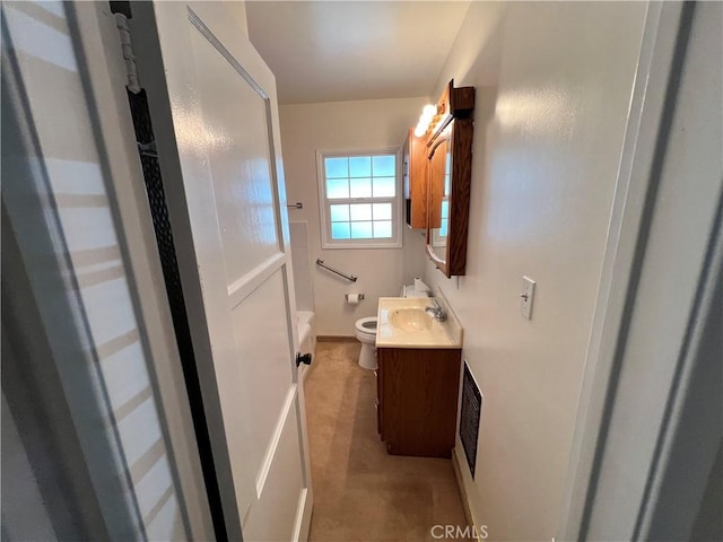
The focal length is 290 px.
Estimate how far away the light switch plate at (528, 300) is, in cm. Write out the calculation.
Opposite edges: (529, 277), (525, 318)
True size ≈ 12.4 cm
Size in pixels = sqrt((529 - 525)^2 + (318 - 277)^2) = 41 px
Distance from the camera = focal length * true size / size in pixels = 290 * 12.4 / 41 = 87.7 cm
